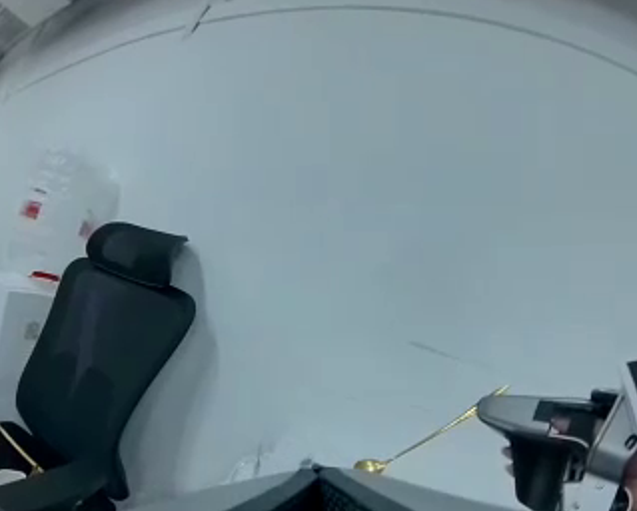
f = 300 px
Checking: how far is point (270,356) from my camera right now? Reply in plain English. The camera sees point (270,356) at a depth of 72.7 cm.
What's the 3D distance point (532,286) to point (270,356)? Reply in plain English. Point (532,286) and point (270,356) sit about 66.1 cm from each other.
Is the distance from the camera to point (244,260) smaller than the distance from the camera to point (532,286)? no
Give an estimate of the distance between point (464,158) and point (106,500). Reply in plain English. Straight-line distance, point (464,158) to point (106,500): 129.3 cm.
